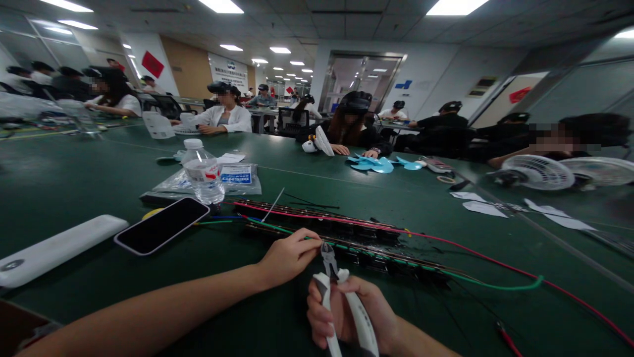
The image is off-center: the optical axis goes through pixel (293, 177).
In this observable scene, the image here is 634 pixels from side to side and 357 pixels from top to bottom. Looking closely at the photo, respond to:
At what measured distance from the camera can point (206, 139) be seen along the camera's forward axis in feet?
3.684

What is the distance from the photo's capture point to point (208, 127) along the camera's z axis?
1097mm

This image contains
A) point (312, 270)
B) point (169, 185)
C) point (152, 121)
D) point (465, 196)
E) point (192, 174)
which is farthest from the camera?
point (152, 121)

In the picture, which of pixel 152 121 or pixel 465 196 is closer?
pixel 465 196

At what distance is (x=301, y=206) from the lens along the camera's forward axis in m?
0.467

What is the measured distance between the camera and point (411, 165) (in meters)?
0.858

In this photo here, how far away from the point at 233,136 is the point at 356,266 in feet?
4.395

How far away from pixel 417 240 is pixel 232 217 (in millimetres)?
452

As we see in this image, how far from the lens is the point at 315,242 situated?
27.6 cm

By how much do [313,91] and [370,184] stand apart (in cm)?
627.4

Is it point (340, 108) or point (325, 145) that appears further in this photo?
point (340, 108)

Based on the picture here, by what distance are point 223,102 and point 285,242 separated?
171.2 cm

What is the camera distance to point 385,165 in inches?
31.74

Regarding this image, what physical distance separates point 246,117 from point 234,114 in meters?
0.131

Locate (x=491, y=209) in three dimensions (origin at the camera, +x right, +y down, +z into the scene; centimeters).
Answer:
(68.8, 14.6, 55.3)

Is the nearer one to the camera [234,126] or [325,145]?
[325,145]

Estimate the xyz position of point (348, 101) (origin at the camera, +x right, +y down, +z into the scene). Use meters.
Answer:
(0.330, -0.623, 0.966)

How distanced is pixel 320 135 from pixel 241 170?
1.537 feet

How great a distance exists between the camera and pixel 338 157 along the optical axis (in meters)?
0.900

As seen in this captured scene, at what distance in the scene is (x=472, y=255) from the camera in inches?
14.12

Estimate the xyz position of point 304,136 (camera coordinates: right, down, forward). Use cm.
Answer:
(6.8, -37.4, 107.2)

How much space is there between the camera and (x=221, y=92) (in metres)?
1.403

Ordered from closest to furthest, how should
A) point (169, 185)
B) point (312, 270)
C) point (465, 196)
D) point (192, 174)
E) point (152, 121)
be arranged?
point (312, 270)
point (192, 174)
point (169, 185)
point (465, 196)
point (152, 121)
